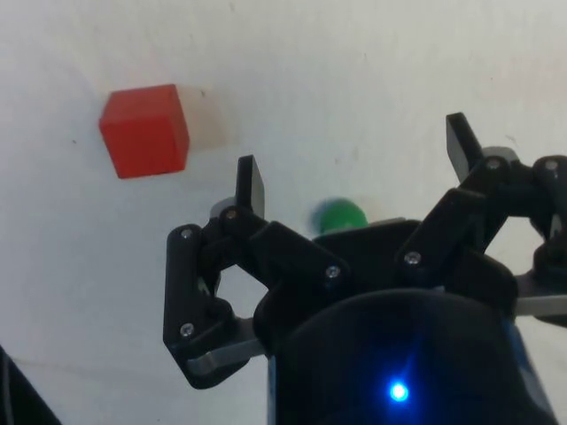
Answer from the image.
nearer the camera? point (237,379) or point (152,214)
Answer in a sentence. From the camera's viewpoint, the closer of point (237,379) and point (152,214) is point (152,214).
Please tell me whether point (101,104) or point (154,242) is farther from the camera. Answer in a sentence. Out of point (101,104) and point (154,242), the one further from the camera is point (154,242).
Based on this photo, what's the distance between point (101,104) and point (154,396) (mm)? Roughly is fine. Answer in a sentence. Point (154,396) lies at a distance from point (101,104) of about 388 millimetres.
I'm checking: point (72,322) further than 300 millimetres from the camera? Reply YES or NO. YES
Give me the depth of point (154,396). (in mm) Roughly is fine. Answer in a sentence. The estimated depth of point (154,396) from the camera is 659 millimetres.
